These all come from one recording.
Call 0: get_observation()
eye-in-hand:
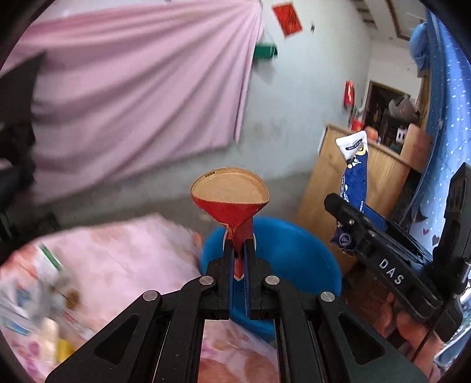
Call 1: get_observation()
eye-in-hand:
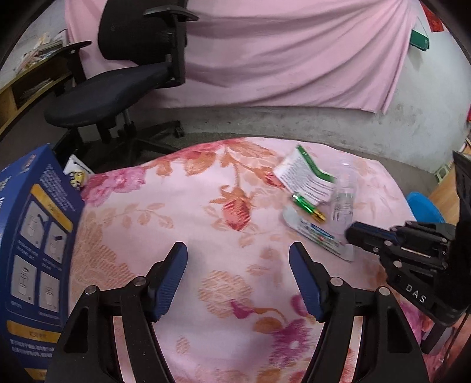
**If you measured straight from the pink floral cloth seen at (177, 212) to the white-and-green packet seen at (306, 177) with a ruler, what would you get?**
5.4 inches

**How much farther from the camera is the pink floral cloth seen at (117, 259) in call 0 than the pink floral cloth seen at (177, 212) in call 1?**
2.6 inches

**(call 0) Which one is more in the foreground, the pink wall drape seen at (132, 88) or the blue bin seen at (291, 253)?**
The blue bin

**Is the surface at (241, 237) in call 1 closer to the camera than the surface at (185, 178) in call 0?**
Yes

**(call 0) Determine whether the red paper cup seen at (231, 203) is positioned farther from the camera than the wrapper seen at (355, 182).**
No

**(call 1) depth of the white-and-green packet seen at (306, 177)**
7.3 inches

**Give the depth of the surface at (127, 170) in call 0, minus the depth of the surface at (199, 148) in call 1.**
24.8 inches

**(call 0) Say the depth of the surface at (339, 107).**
79.1 inches

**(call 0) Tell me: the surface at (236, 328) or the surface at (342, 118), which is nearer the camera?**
The surface at (236, 328)

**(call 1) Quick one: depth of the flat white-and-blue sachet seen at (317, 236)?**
5.8 inches

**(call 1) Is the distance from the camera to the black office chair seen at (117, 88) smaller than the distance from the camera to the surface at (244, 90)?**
Yes

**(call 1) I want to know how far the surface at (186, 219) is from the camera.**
5.4 inches

